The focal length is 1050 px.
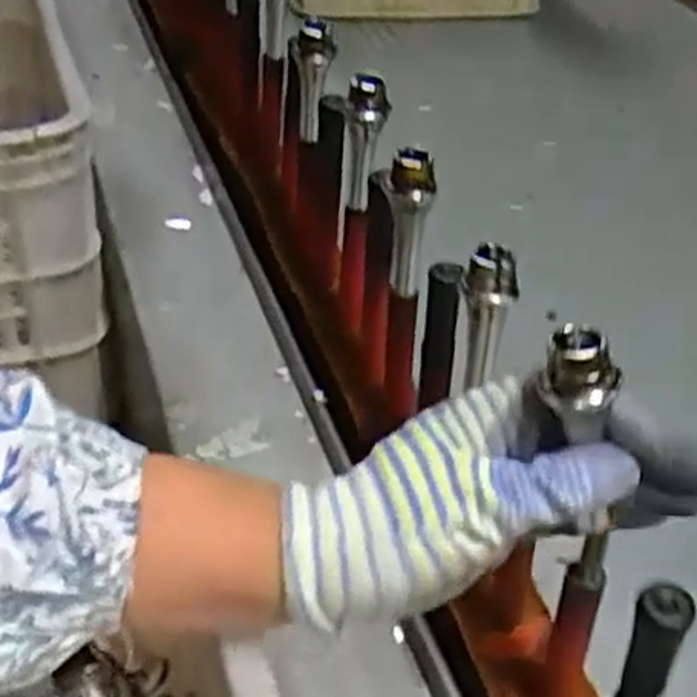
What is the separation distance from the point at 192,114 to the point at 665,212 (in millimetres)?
612

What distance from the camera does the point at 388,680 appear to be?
20.37 inches

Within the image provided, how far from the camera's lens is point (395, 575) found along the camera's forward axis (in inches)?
14.37

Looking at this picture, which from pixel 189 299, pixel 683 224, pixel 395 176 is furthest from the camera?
pixel 683 224

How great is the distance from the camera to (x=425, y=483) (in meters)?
0.365

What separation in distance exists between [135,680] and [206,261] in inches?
16.80

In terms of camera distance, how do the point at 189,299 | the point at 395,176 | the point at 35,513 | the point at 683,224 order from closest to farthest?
the point at 35,513 → the point at 395,176 → the point at 189,299 → the point at 683,224

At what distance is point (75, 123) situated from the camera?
0.766m

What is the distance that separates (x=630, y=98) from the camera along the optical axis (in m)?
1.271

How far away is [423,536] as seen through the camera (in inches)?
14.11

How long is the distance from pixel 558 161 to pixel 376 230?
74.7 cm

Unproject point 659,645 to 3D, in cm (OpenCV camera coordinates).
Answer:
(10.7, 10.2, 35.7)

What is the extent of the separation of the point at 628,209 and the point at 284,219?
25.59 inches

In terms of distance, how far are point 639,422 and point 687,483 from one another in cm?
3.6

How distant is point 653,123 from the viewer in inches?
50.41

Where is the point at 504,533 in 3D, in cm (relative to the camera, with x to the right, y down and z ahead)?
(5.5, 6.5, 36.6)

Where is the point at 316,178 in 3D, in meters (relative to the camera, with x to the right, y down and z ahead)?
(-0.024, -0.126, 0.782)

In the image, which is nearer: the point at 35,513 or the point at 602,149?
the point at 35,513

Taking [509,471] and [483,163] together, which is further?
[483,163]

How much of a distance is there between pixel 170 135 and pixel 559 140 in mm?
513

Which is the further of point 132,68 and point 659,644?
point 132,68

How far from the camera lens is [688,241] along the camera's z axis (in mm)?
1361

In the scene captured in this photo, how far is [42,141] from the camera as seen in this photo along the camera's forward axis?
761 millimetres
